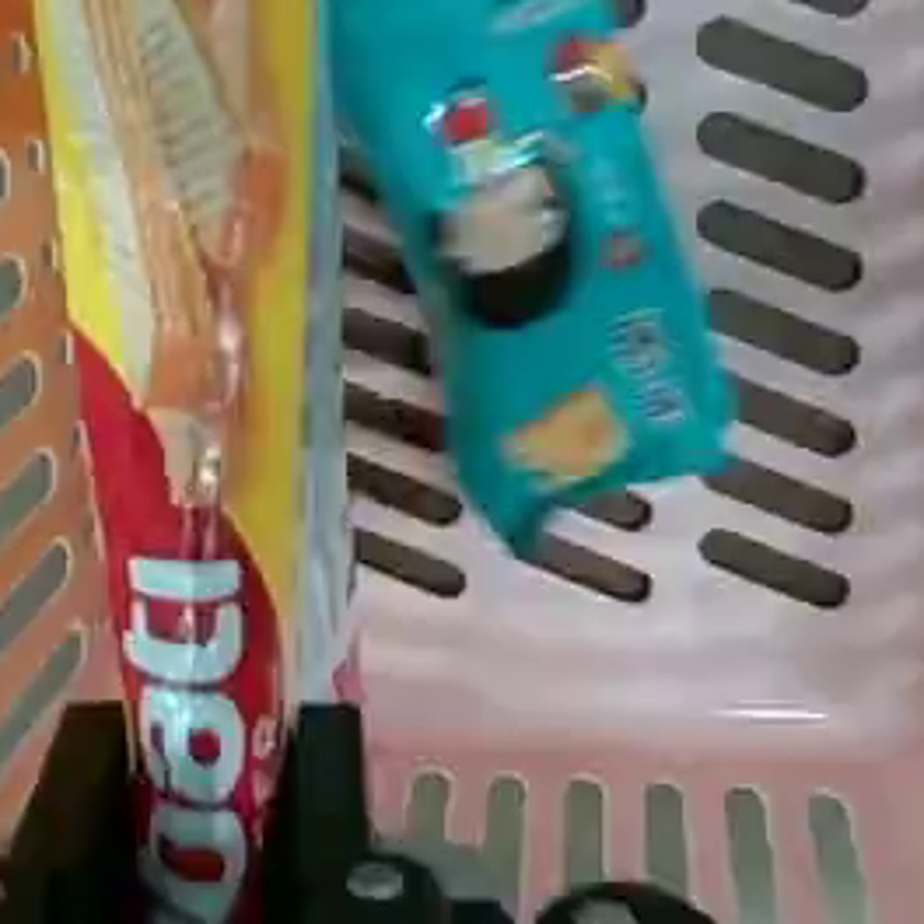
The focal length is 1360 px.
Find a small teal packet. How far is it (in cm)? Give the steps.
Location: (488, 96)
Edges: (401, 231), (647, 150)
Apparent size = √((647 - 401)² + (231 - 150)²) = 259 px
Real size ≈ 4.6 cm
Depth = focal length × real size / apparent size = 1360 × 4.6 / 259 = 24.2 cm
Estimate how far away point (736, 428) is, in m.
0.284
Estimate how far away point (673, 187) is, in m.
0.269
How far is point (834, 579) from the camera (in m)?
0.290
